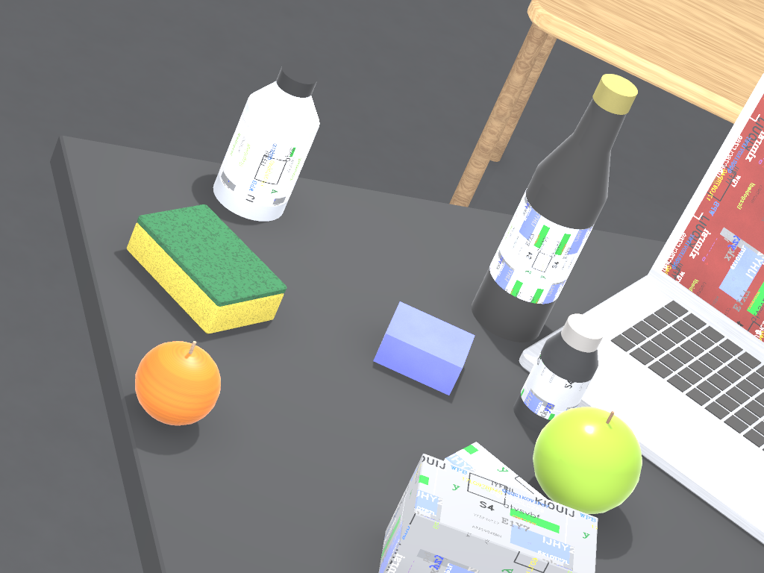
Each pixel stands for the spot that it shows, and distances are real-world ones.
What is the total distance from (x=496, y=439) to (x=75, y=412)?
1499mm

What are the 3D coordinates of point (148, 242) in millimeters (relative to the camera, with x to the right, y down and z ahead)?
(-176, -33, 1966)

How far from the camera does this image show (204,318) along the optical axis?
193.4cm

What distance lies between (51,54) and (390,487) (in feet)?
7.651

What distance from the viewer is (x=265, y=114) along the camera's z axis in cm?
204.3

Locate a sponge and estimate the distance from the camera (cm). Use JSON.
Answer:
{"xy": [206, 268], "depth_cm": 194.7}

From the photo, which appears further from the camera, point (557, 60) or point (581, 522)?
point (557, 60)

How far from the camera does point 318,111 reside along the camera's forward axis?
4247 mm

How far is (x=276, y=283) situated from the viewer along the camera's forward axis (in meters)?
1.966

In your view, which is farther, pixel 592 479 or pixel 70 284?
pixel 70 284

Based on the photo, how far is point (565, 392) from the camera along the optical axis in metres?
1.971

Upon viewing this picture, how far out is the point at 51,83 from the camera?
4014 mm

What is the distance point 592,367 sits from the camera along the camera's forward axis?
1967 millimetres

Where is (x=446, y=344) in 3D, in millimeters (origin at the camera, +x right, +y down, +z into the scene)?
(49, 44, 1993)

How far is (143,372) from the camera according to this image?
1.811m

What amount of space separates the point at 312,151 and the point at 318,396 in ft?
7.316

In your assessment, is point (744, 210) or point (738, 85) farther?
point (738, 85)

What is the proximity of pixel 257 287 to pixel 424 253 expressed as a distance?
0.231 metres

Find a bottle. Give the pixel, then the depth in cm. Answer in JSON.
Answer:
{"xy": [553, 220], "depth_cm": 202.1}
